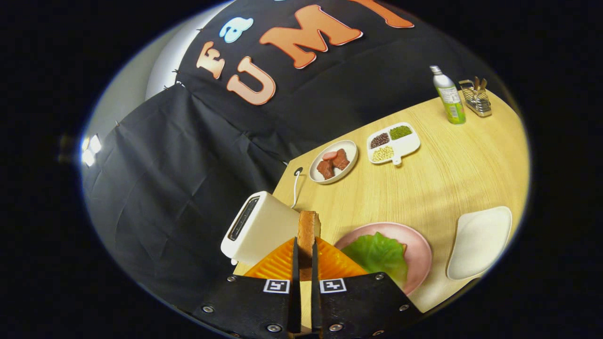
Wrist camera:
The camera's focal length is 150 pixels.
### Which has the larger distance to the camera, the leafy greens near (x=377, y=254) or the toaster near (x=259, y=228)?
The toaster

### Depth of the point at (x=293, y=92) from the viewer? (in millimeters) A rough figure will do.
669 mm

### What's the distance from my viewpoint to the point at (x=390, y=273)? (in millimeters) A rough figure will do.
164 mm

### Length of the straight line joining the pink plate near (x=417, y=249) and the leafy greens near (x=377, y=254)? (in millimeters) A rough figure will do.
73 mm

